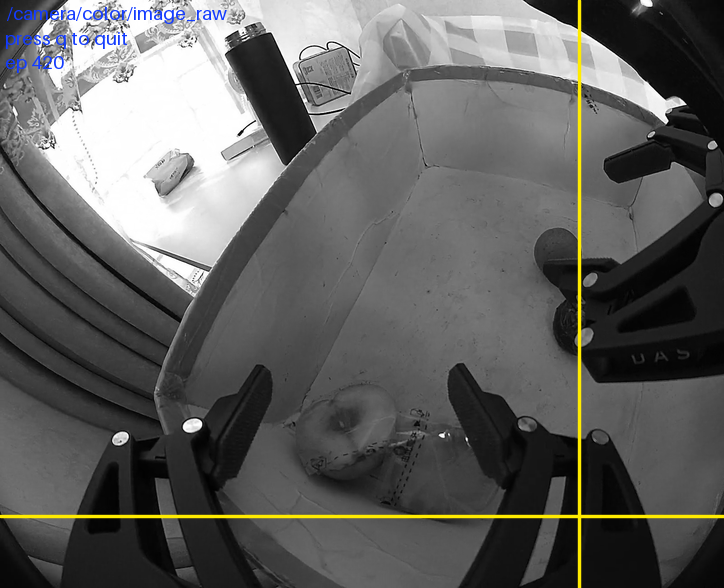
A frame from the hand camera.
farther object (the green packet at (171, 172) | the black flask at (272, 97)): The green packet.
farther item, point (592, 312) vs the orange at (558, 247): The orange at (558, 247).
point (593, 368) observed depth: 6 centimetres.
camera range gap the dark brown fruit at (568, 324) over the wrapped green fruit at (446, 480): 3 centimetres.
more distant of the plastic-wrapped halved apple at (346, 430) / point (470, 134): Point (470, 134).
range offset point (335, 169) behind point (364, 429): 4 centimetres.
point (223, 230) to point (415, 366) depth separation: 14 centimetres.
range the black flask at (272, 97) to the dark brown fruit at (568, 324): 39 centimetres.
